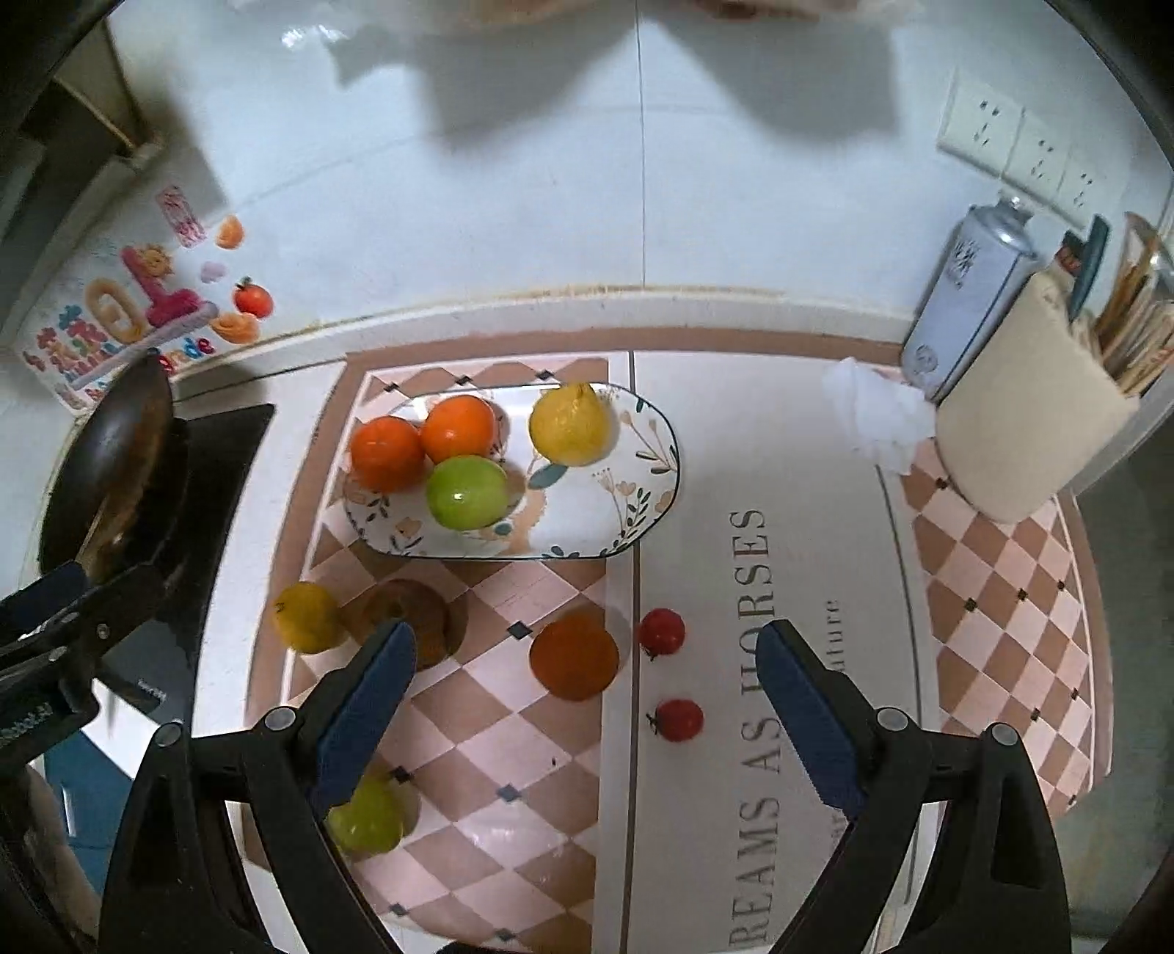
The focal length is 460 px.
Input: From the camera's view, to reach the oval floral plate at pixel (632, 505), which way must the yellow citrus travel horizontally?
Output: Right.
Input: So to get the oval floral plate at pixel (632, 505) to the green fruit at pixel (365, 815), are we moving it closer to the camera or farther from the camera?
Output: Closer.
Input: Answer right or left: where is the yellow pear-shaped fruit at pixel (569, 426) relative to the green fruit at pixel (365, 815) in the photo?
Output: Right.
